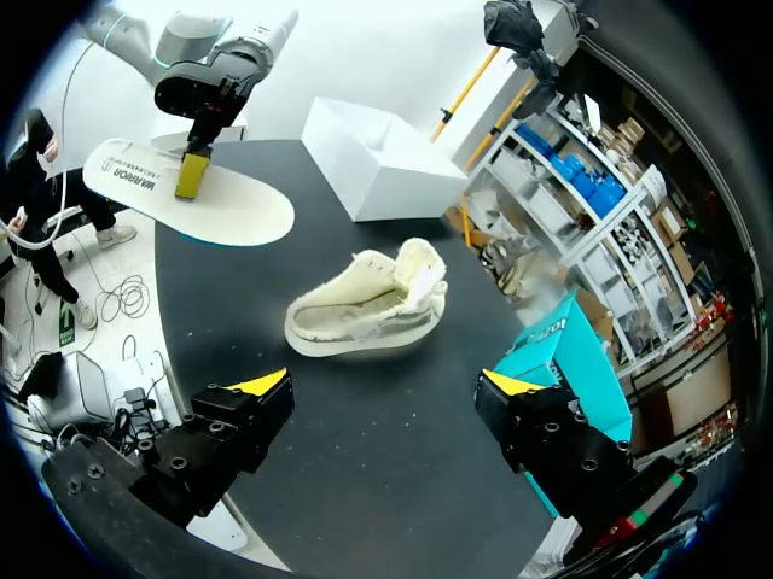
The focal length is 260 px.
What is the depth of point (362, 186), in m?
0.464
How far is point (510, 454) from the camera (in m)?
0.072
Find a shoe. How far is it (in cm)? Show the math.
Location: (399, 286)
Edge pixels: (354, 255), (376, 348)
Size in the image = sqrt((376 - 354)**2 + (348 - 255)**2) = 96 px
Physical size ~ 13.6 cm
Depth = focal length * physical size / size in the image = 260 * 13.6 / 96 = 36.8 cm
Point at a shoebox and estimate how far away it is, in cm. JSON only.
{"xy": [382, 168], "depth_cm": 41.9}
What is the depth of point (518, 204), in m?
2.141
